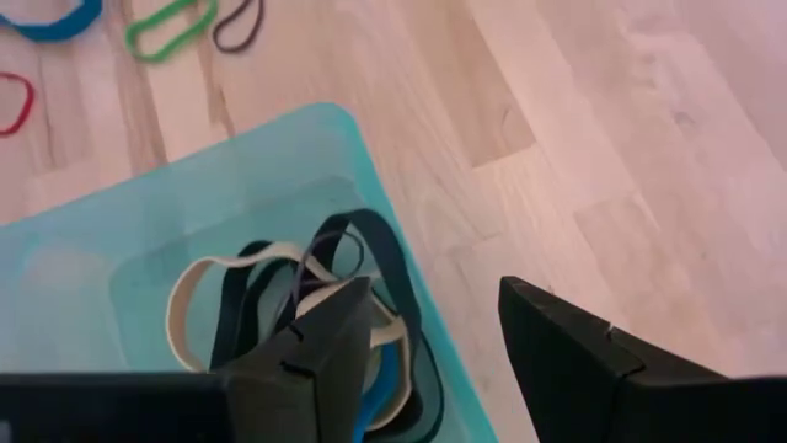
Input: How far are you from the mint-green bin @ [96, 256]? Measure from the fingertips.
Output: about 0.240 meters
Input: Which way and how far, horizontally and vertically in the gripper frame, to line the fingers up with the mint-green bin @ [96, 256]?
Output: left: 0.197 meters, down: 0.050 meters
